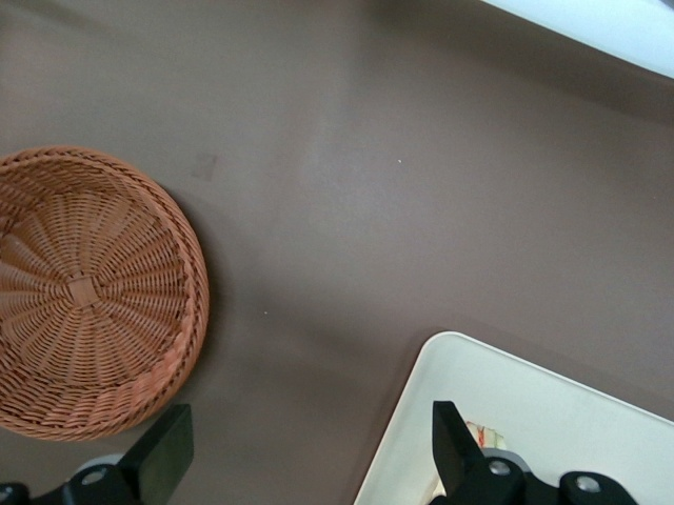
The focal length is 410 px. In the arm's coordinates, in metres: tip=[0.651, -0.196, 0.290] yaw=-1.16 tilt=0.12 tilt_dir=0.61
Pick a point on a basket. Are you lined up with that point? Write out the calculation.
Basket: at (84, 295)
Going straight down, the gripper lands at: (333, 291)
Error right in the picture: about -0.274 m
Error up in the picture: about -0.001 m
Picture right, in the arm's axes = (cos(yaw), sin(yaw)) = (cos(-1.16), sin(-1.16)) = (0.399, -0.917)
Picture up, in the arm's axes = (-sin(yaw), cos(yaw)) = (0.917, 0.399)
Move = error right * picture right + error up * picture up = -0.274 * (0.399, -0.917) + (-0.001) * (0.917, 0.399) = (-0.110, 0.251) m
Target = tip + move = (0.651, -0.196) + (-0.110, 0.251) = (0.541, 0.055) m
Length of the move = sqrt((-0.110)^2 + 0.251^2) = 0.274 m
Lined up (within 0.02 m)? 0.274 >= 0.02, so no
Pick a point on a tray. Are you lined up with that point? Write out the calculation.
Tray: at (548, 421)
Going straight down, the gripper lands at: (333, 291)
Error right in the picture: about 0.236 m
Error up in the picture: about -0.145 m
Picture right, in the arm's axes = (cos(yaw), sin(yaw)) = (cos(-1.16), sin(-1.16)) = (0.399, -0.917)
Picture up, in the arm's axes = (-sin(yaw), cos(yaw)) = (0.917, 0.399)
Move = error right * picture right + error up * picture up = 0.236 * (0.399, -0.917) + (-0.145) * (0.917, 0.399) = (-0.039, -0.274) m
Target = tip + move = (0.651, -0.196) + (-0.039, -0.274) = (0.612, -0.470) m
Length of the move = sqrt((-0.039)^2 + (-0.274)^2) = 0.277 m
Lined up (within 0.02 m)? 0.277 >= 0.02, so no
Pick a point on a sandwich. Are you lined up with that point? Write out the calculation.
Sandwich: at (490, 433)
Going straight down, the gripper lands at: (333, 291)
Error right in the picture: about 0.171 m
Error up in the picture: about -0.158 m
Picture right, in the arm's axes = (cos(yaw), sin(yaw)) = (cos(-1.16), sin(-1.16)) = (0.399, -0.917)
Picture up, in the arm's axes = (-sin(yaw), cos(yaw)) = (0.917, 0.399)
Move = error right * picture right + error up * picture up = 0.171 * (0.399, -0.917) + (-0.158) * (0.917, 0.399) = (-0.077, -0.220) m
Target = tip + move = (0.651, -0.196) + (-0.077, -0.220) = (0.574, -0.416) m
Length of the move = sqrt((-0.077)^2 + (-0.220)^2) = 0.233 m
Lined up (within 0.02 m)? 0.233 >= 0.02, so no
